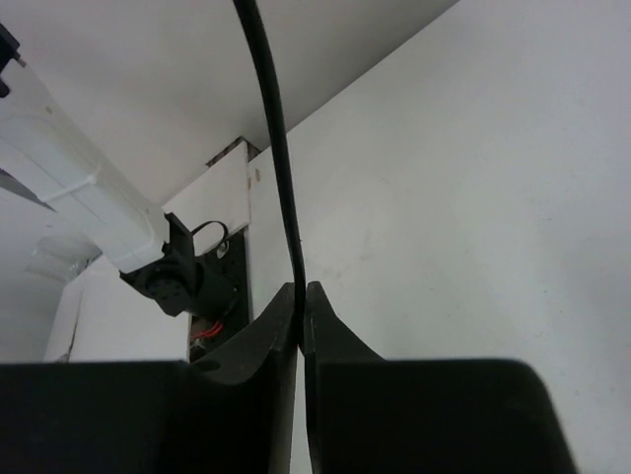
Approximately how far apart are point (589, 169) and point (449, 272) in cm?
13.7

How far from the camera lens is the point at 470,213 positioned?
35.6 centimetres

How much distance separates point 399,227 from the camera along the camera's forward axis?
400 mm

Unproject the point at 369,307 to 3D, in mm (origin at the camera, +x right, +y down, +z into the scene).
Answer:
(51, 66, 381)

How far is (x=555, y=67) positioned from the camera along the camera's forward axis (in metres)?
0.37

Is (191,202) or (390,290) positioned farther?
(191,202)

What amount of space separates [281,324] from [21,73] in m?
0.31

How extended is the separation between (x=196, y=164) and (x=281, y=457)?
0.72m

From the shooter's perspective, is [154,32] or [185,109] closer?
[154,32]

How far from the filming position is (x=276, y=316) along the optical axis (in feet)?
0.35

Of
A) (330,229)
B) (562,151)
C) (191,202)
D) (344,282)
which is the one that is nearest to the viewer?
(562,151)

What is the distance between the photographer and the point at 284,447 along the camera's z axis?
7.0cm

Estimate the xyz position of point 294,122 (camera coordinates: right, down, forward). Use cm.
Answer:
(-4.1, -20.9, 69.6)

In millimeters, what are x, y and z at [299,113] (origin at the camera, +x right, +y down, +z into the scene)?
(-32, -222, 683)

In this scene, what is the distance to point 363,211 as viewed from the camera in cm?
44.1

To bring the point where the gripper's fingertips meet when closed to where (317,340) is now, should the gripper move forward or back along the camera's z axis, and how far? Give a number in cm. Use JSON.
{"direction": "back", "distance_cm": 6.1}

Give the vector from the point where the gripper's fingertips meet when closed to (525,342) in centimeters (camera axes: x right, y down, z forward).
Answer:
(15.8, 5.6, 13.5)

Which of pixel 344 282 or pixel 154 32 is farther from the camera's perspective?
pixel 154 32

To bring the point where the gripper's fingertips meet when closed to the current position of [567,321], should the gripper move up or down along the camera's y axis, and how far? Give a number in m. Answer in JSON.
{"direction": "down", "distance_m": 0.038}

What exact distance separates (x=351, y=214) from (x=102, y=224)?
256mm

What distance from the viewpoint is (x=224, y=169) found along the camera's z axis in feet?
2.23

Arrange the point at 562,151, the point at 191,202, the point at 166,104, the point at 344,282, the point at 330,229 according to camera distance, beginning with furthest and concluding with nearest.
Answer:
1. the point at 191,202
2. the point at 166,104
3. the point at 330,229
4. the point at 344,282
5. the point at 562,151

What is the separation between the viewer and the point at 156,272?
1.336 feet

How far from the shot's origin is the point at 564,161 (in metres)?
0.32

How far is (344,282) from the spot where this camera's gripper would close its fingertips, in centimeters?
26.8

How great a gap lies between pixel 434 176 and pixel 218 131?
42.7cm

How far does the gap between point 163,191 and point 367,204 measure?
485 millimetres
